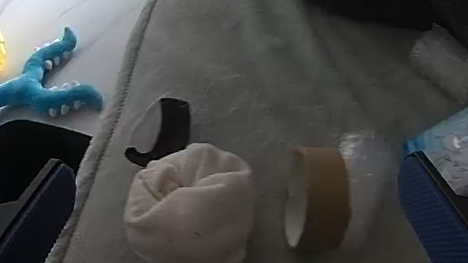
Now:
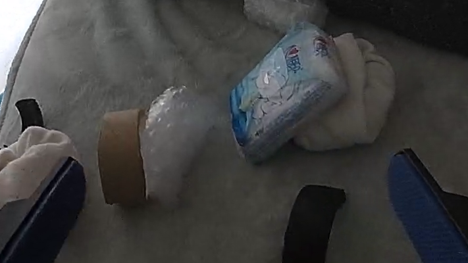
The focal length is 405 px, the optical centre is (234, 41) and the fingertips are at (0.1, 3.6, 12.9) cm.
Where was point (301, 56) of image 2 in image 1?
out of view
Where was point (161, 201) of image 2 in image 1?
[343, 250]
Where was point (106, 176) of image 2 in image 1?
[311, 224]
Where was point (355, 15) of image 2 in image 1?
out of view
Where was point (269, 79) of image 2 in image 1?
[460, 144]
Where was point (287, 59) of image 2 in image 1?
out of view
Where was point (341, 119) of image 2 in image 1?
out of view
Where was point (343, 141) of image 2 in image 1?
out of view
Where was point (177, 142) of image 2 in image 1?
[374, 193]
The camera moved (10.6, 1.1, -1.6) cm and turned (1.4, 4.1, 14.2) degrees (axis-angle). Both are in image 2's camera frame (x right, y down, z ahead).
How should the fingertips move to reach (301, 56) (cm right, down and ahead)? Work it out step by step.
In image 1: out of view, so can't triangulate
Depth ~ 21.3 cm
Right of the camera = (x - centre x) * depth / focal length = (301 - 234) * 21.3 / 405 = 3.5 cm
Down from the camera = (y - centre y) * depth / focal length = (56 - 41) * 21.3 / 405 = 0.8 cm
From the fingertips = (right, down, depth) - fingertips = (3.5, 0.8, 21.3) - (0.1, 3.6, 12.9) = (3.4, -2.8, 8.4) cm
Between the fingers? no
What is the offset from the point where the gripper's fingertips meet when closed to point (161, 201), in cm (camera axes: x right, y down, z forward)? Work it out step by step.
In image 1: (343, 250)
Lens distortion: too large to triangulate
Depth ~ 20.5 cm
Right of the camera ~ -4.0 cm
Down from the camera ~ 8.7 cm
From the fingertips = (right, down, depth) - fingertips = (-4.0, 8.7, 20.5) - (0.1, 3.6, 12.9) = (-4.1, 5.1, 7.6) cm
Between the fingers? no
